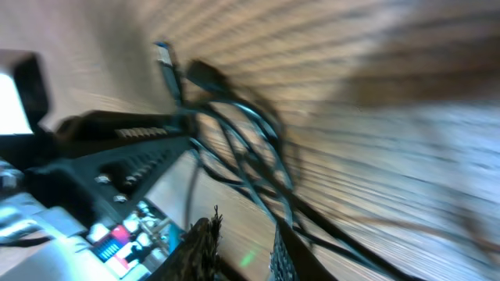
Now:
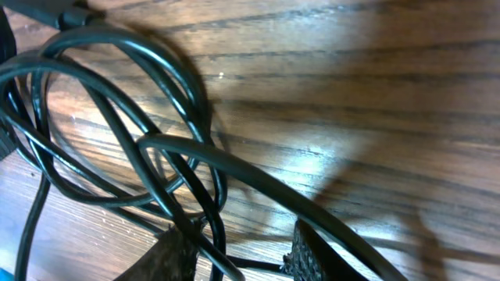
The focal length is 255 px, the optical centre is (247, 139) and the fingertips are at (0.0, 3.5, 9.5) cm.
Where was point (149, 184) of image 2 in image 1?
[247, 181]
